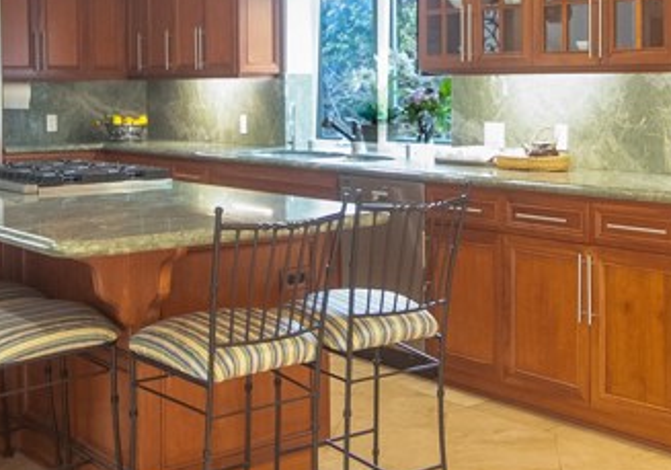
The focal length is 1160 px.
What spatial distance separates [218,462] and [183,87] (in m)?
4.62

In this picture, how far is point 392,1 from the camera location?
6.45 m

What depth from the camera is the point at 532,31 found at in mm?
4811

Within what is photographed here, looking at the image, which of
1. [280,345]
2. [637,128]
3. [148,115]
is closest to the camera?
[280,345]

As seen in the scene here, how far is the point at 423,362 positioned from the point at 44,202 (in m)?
2.01

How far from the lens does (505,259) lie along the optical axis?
456 centimetres

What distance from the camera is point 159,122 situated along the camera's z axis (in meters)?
8.05

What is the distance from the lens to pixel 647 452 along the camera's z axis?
4086 mm

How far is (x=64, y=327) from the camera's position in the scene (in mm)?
3168

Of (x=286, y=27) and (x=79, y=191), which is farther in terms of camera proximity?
(x=286, y=27)

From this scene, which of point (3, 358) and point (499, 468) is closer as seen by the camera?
point (3, 358)

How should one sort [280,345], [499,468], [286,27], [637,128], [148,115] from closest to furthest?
[280,345]
[499,468]
[637,128]
[286,27]
[148,115]

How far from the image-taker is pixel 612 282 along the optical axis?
418 centimetres

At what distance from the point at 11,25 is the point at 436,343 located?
366 cm

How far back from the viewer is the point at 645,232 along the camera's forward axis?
4.03m

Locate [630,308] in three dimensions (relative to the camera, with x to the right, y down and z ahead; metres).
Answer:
(1.04, 0.26, 4.12)

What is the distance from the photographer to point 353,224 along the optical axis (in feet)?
10.4

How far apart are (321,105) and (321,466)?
3389mm

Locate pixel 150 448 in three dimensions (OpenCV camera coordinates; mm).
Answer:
(-535, 618, 3359)

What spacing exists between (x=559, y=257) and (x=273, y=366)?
167 centimetres

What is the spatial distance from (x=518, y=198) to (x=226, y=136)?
323 cm

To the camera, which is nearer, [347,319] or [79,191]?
[347,319]

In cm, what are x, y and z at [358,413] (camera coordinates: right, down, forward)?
(9, 70, 457)
